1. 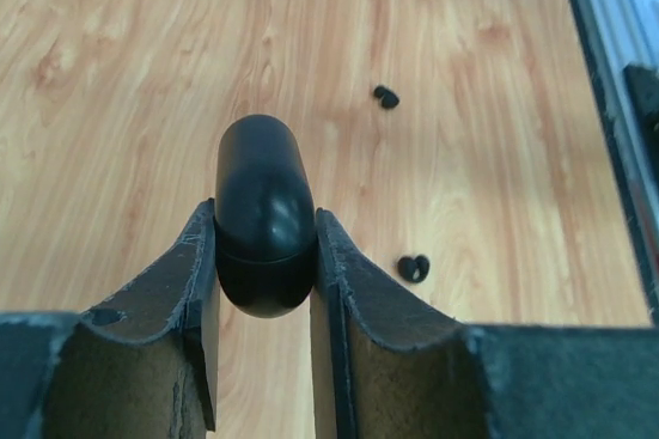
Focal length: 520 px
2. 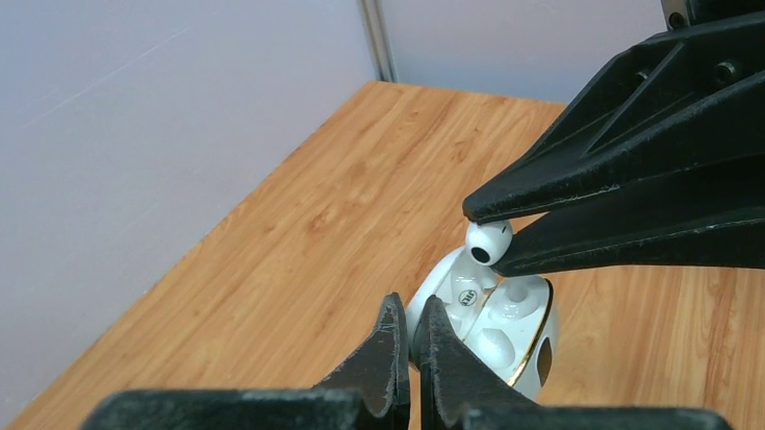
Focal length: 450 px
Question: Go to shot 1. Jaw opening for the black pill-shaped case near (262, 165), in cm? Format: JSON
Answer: {"value_cm": 2.3}

